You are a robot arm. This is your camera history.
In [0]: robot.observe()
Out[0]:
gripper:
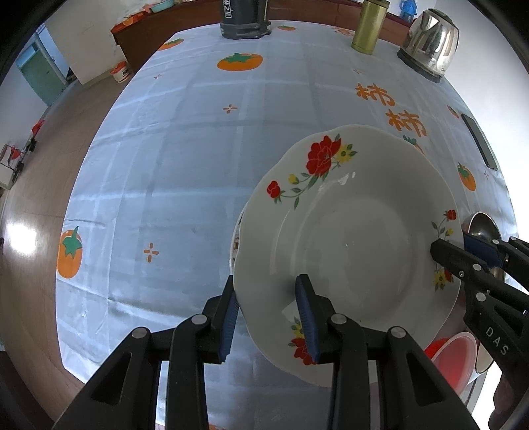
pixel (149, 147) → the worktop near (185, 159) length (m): 0.07
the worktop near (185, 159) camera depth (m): 0.23
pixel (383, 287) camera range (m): 0.13
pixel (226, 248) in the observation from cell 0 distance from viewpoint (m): 0.20
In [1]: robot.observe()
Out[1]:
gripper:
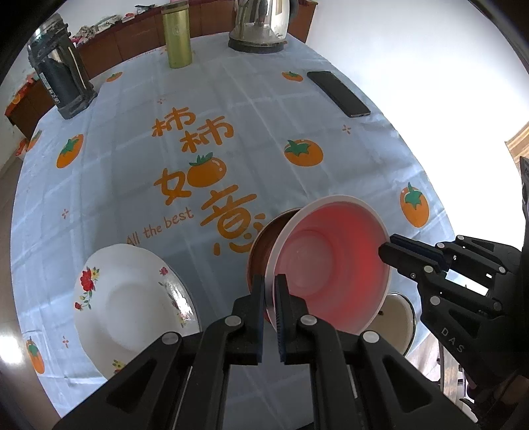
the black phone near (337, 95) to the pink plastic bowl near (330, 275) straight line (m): 0.38
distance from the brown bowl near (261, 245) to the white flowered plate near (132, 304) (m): 0.17
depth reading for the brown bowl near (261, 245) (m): 0.19
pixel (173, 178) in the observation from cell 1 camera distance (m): 0.26
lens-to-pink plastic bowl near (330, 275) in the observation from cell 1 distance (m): 0.18
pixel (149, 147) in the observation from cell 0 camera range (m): 0.24
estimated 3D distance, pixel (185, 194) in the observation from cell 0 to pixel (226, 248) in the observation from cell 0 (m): 0.08
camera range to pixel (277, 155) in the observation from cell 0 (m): 0.23
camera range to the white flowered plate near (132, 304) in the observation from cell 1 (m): 0.19
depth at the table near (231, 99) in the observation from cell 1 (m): 0.32
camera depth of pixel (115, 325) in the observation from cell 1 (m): 0.18
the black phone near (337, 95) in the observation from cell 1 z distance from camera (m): 0.35
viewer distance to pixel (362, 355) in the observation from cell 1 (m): 0.06
